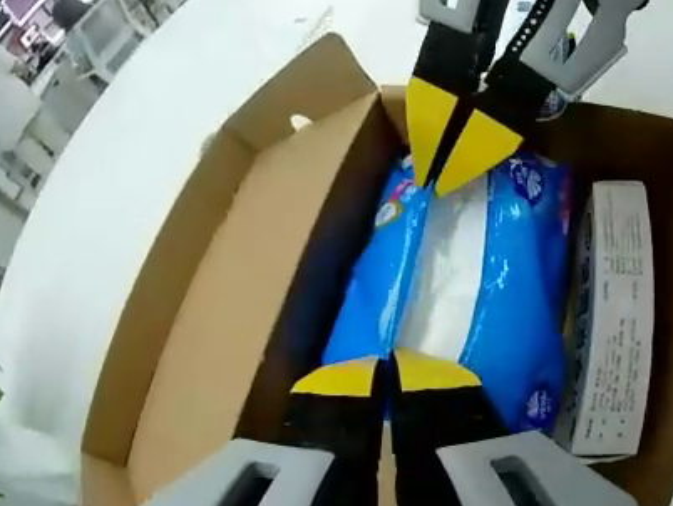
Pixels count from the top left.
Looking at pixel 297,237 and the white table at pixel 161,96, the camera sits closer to pixel 297,237.
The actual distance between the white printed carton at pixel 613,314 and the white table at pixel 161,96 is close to 585 millimeters.
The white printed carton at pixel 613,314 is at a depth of 102 millimeters.
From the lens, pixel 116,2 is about 1559 millimeters away.
